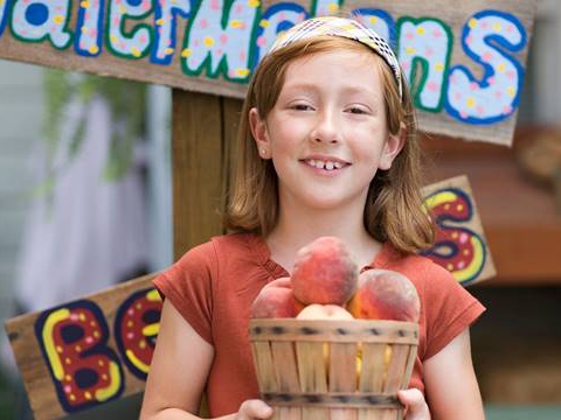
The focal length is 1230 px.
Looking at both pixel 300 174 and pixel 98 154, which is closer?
pixel 300 174

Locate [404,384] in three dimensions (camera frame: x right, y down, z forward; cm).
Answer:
(21, 29, 203)

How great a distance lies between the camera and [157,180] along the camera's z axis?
5049 mm

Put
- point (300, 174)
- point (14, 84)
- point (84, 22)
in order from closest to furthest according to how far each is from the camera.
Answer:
1. point (300, 174)
2. point (84, 22)
3. point (14, 84)

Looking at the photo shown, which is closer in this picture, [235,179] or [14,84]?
[235,179]

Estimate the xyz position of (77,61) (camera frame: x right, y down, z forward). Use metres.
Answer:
(-0.45, -0.33, 2.74)

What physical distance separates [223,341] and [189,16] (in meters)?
0.79

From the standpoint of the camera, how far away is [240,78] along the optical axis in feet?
9.01

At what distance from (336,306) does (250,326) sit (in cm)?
14

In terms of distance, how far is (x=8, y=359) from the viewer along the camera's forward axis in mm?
6028

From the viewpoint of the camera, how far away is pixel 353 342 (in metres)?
1.91

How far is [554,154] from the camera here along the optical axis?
548 cm

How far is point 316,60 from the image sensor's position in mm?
2290

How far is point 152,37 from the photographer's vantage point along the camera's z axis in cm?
274

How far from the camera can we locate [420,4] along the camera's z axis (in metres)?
2.73

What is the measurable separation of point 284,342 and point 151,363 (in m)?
0.75

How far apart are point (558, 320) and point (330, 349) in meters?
4.31

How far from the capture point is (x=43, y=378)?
2747 millimetres

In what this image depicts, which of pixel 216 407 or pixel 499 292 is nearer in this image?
pixel 216 407

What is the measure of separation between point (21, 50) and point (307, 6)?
640mm

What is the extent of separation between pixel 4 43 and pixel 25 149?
13.4 ft

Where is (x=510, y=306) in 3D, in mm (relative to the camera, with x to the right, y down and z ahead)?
(1125, 472, 6034)

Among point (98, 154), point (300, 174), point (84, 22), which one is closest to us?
point (300, 174)
